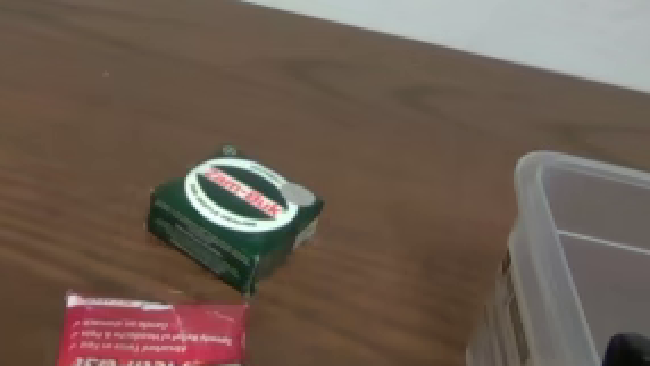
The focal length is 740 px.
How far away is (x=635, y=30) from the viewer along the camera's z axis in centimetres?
60.7

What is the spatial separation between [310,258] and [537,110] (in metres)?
0.27

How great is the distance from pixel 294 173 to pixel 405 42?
23.1cm

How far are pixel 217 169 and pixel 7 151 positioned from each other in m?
0.12

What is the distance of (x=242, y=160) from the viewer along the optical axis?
0.38 meters

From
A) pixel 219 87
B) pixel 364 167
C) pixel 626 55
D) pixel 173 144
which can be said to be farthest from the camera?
pixel 626 55

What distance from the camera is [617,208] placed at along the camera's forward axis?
32.1 cm

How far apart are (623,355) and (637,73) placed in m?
0.58

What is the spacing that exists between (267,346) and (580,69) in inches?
16.45

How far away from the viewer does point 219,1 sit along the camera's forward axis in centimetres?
60.2

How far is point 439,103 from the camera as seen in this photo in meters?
0.54

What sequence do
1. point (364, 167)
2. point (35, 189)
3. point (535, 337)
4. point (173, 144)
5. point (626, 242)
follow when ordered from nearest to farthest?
1. point (535, 337)
2. point (626, 242)
3. point (35, 189)
4. point (173, 144)
5. point (364, 167)

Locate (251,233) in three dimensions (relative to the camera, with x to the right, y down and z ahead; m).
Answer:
(-0.035, 0.022, 0.338)

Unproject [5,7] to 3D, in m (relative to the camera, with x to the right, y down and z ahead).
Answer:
(-0.235, -0.128, 0.510)

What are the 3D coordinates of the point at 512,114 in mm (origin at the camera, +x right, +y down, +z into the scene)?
(133, -50, 552)

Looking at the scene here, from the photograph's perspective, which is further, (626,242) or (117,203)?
(117,203)

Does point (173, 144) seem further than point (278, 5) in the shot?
No

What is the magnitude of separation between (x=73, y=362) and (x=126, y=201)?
137 millimetres

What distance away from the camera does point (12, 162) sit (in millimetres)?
376

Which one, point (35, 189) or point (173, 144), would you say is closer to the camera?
point (35, 189)

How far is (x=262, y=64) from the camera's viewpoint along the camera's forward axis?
52.9cm

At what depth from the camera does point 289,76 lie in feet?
1.71

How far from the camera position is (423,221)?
16.61 inches
